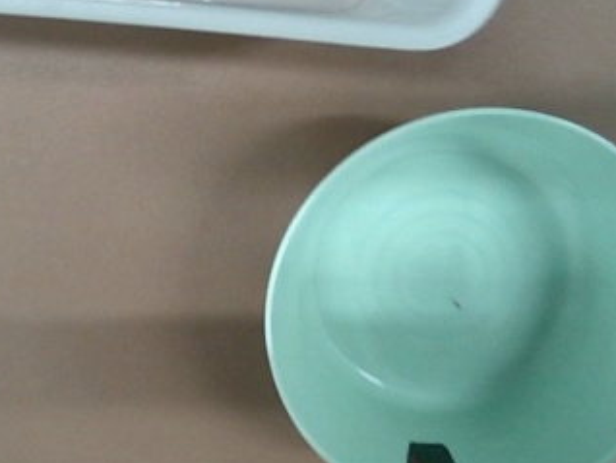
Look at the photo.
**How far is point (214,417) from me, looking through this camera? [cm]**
Depth: 26.6 cm.

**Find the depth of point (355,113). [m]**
Somewhere near 0.246 m.

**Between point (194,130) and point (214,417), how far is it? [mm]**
Just about 101 mm.

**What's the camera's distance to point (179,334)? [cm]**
25.8 cm.

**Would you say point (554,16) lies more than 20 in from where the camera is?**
No.

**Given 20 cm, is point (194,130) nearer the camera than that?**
No.

